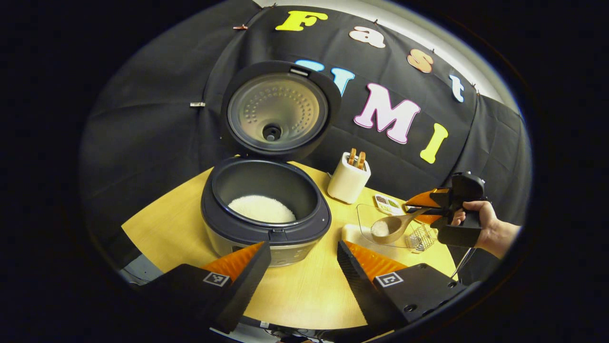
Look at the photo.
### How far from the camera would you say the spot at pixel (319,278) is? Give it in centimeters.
25.7 centimeters

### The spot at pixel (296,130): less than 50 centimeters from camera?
yep

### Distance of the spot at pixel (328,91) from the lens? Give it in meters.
0.237 meters

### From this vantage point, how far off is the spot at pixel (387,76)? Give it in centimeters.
57.5 centimeters

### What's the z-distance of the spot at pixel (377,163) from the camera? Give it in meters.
0.809 meters

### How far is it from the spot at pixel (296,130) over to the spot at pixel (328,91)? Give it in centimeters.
12.3 centimeters

